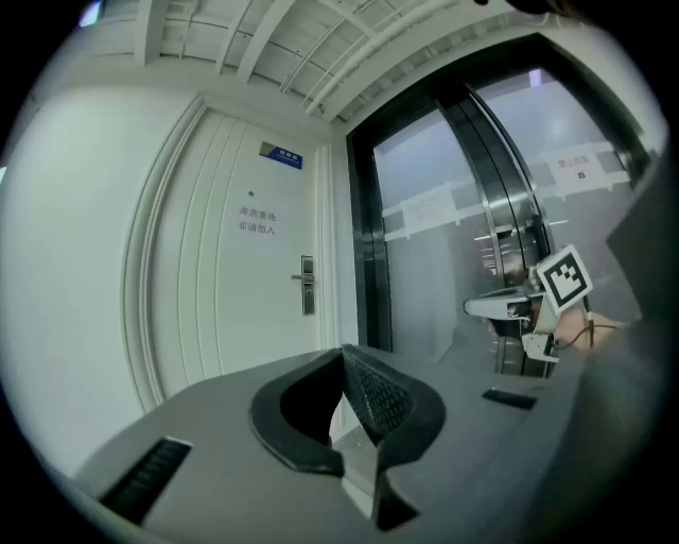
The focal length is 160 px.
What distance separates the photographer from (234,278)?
0.64m

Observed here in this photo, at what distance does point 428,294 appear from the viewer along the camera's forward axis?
2.880 feet

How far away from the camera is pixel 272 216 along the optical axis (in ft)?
2.62

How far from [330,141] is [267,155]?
2.124 ft

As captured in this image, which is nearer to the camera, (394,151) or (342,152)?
(394,151)

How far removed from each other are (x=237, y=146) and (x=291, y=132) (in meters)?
0.43

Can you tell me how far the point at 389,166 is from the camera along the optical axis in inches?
43.81

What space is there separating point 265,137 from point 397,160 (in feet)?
3.14

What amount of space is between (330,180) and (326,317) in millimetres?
941

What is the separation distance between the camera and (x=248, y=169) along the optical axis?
722mm

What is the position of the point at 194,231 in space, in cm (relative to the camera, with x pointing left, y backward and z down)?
(63.7, -53.5, -16.9)

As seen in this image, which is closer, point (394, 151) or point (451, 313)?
point (451, 313)

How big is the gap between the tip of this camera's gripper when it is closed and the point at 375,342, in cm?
106.7

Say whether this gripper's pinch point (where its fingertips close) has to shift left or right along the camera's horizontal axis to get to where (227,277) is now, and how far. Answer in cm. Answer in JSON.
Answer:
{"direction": "left", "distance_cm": 51.4}

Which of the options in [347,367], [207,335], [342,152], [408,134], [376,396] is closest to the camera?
[376,396]

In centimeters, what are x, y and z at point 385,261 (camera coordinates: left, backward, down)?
(-30.6, -109.8, -5.8)

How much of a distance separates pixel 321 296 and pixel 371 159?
1237 mm

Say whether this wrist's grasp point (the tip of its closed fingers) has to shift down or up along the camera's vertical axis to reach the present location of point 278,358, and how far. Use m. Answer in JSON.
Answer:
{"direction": "down", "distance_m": 0.390}

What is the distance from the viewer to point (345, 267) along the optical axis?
42.15 inches

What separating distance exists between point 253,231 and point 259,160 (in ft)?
1.47

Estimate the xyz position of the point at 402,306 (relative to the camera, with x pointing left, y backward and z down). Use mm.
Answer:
(-395, -993, 238)

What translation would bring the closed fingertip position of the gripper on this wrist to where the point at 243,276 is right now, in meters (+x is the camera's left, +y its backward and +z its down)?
(0.462, -0.558, -0.023)

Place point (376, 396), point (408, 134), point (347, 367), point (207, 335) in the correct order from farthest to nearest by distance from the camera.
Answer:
point (408, 134) → point (207, 335) → point (347, 367) → point (376, 396)

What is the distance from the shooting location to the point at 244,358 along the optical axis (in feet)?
1.99

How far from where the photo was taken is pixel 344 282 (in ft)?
3.43

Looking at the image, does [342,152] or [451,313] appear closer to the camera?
[451,313]

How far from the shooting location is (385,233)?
44.20 inches
